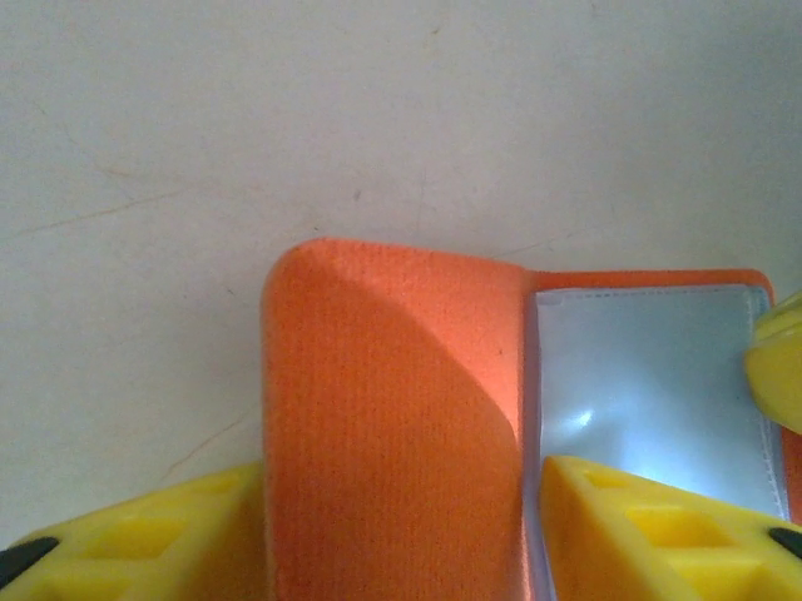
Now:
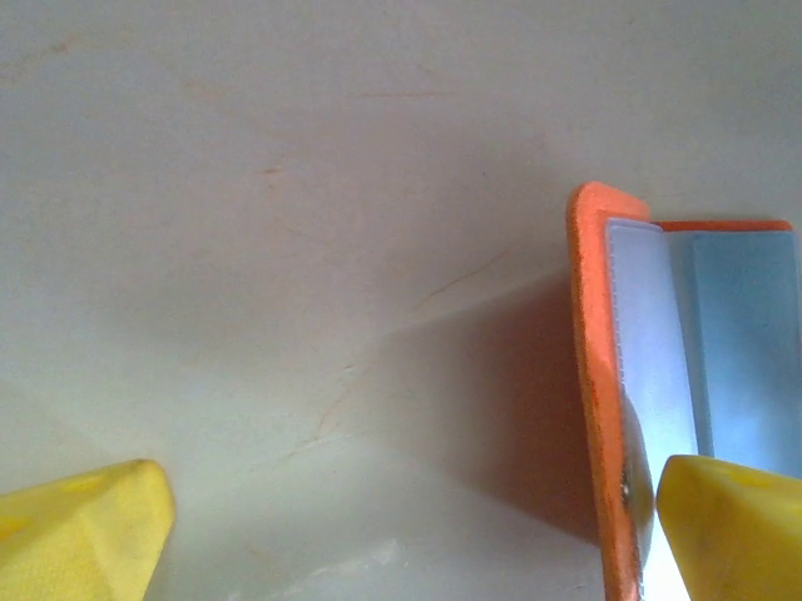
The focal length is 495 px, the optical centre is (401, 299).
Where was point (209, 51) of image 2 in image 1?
out of view
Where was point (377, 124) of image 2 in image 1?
[55, 265]
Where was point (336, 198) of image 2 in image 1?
[6, 378]
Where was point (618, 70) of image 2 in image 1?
[424, 99]
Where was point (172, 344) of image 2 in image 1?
out of view
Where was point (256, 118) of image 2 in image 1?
out of view
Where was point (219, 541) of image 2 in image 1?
out of view
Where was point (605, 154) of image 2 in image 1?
[419, 216]
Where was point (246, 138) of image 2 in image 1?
out of view
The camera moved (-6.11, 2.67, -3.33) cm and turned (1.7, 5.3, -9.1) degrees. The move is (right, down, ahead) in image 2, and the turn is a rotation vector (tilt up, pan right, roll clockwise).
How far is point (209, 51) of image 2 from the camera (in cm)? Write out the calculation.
Same point in image 1: out of view, so can't triangulate
Estimated depth ≈ 10.0 cm
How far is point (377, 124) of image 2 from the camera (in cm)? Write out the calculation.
Same point in image 1: (55, 265)
Lens distortion: small
With the camera's turn undone = (55, 265) rotated by (-1.7, -5.3, 9.1) degrees = (-7, 216)
Parallax in x = -7 − 377 = -384 px
Pixels from centre = -7 − 401 = -408 px
Depth = (focal length × move right − pixels from centre × move ahead) / parallax = (495 × (-6.11) − (-408) × (-3.33)) / (-384) = (-3024.45 − 1358.64) / (-384) = -4383.09 / (-384) = 11.4 cm
